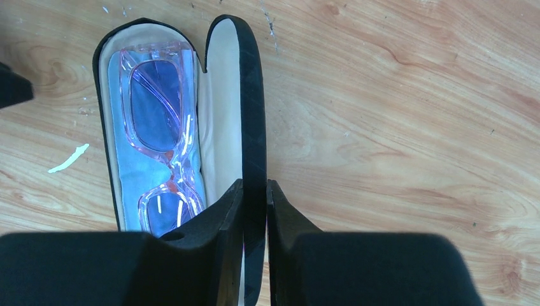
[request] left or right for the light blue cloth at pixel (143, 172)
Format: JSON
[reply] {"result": "left"}
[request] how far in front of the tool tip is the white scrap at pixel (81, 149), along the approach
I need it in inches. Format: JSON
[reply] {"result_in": 1.5}
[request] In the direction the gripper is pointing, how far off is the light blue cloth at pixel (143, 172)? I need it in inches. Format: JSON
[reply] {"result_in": 0.5}
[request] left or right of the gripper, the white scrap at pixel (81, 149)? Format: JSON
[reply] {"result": "left"}
